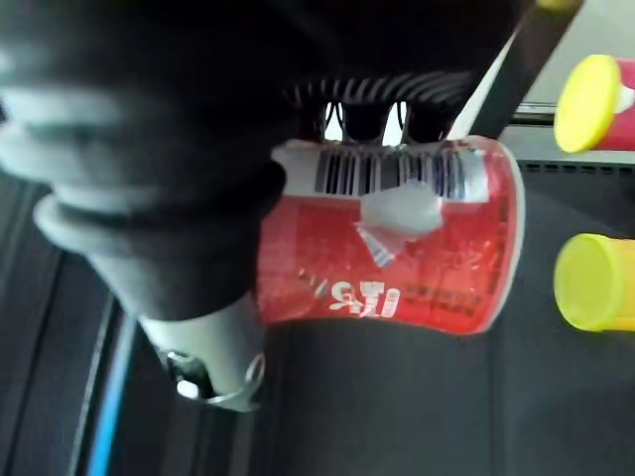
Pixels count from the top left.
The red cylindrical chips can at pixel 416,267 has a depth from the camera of 0.086 meters.
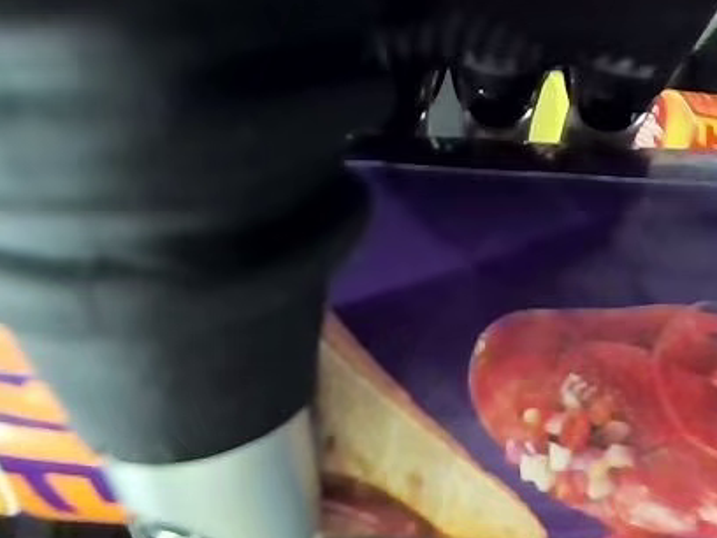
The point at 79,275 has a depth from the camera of 0.053 meters.
